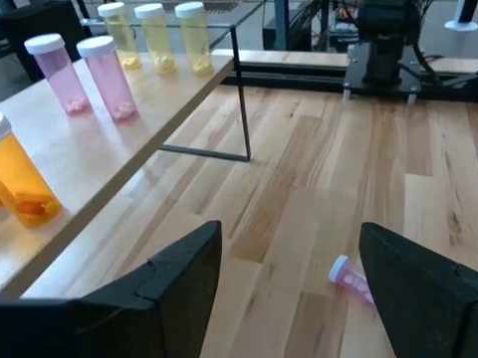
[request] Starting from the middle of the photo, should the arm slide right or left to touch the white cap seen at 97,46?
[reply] left
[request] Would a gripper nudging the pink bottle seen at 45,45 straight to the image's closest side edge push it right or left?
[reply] left
